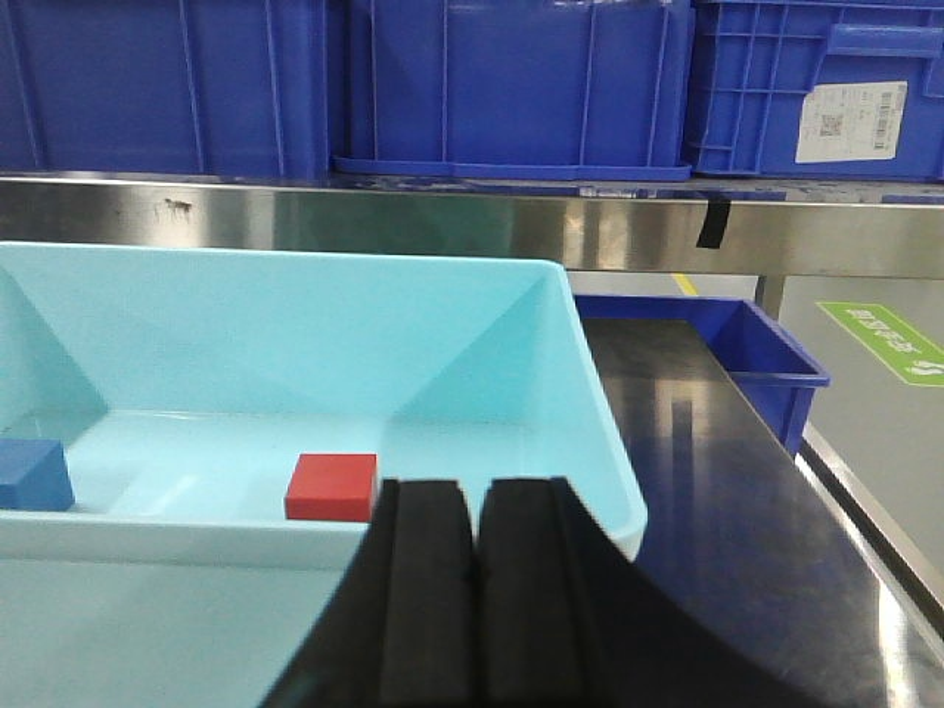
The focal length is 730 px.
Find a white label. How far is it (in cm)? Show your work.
Location: (851, 121)
Opposite edges: (850, 83), (853, 161)
Apparent size = √((853 − 850)² + (161 − 83)²) = 78 px
Physical size ≈ 7.0 cm
Depth = focal length × physical size / apparent size = 730 × 7.0 / 78 = 65.5 cm
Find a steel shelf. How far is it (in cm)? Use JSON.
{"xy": [443, 221], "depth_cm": 55.3}
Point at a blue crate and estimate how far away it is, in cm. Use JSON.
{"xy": [752, 89], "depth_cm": 68.7}
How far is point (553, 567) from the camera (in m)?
0.09
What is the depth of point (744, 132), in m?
0.70
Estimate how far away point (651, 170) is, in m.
0.70
